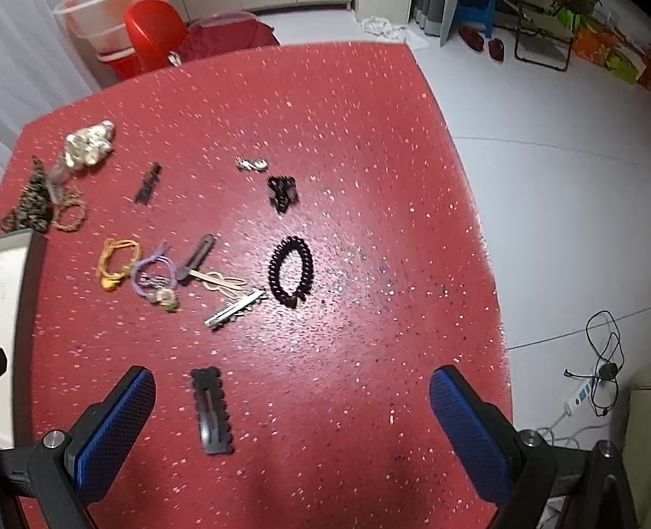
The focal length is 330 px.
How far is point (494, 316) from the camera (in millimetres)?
287

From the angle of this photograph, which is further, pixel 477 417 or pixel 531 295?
pixel 531 295

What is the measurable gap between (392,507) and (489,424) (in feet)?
0.759

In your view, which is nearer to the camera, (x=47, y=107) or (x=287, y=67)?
(x=287, y=67)

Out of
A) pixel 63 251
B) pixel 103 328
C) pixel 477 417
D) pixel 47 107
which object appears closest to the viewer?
pixel 477 417

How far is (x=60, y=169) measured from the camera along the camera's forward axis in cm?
32.8

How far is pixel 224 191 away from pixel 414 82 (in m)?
0.303

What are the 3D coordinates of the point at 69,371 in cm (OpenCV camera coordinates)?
(-27.9, 11.8, 26.1)

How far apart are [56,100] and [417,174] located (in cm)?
108.5

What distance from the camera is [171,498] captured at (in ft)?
0.735

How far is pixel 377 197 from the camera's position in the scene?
32.9 cm

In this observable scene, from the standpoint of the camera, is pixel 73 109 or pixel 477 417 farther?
pixel 73 109

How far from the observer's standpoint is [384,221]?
0.320 m

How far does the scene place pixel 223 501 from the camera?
0.227m

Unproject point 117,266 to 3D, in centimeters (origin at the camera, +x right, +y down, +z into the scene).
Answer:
(-22.7, 0.1, 30.3)

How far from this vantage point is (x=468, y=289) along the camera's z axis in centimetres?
29.7

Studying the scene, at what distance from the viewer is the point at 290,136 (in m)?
0.358

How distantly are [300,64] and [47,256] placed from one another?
0.444m

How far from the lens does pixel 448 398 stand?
97 millimetres

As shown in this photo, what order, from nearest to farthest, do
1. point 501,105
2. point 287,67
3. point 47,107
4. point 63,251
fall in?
point 63,251 → point 287,67 → point 47,107 → point 501,105

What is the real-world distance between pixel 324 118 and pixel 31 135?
57.1 cm

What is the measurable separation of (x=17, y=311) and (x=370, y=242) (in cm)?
41.4

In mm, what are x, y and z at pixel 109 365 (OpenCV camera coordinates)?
(-219, 104, 267)
